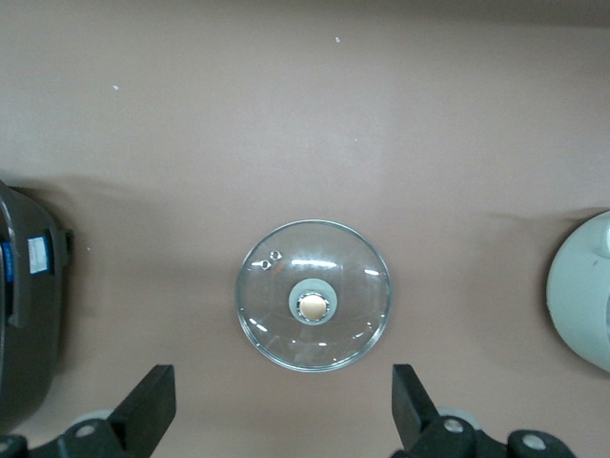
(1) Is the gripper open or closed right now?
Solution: The gripper is open, with its two dark fingers spread apart.
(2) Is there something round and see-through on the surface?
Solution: Yes, there is a round, see-through lid on the surface.
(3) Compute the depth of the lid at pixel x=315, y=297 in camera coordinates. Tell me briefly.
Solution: Roughly 0.535m.
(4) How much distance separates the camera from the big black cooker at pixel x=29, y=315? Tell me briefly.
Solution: Somewhere near 0.458m.
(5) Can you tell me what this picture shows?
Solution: A clear round lid with a central knob lies on a plain beige surface, with a dark appliance-like object partly visible on the left, a pale mint-coloured rounded object on the right, and two black gripper fingers at the bottom.
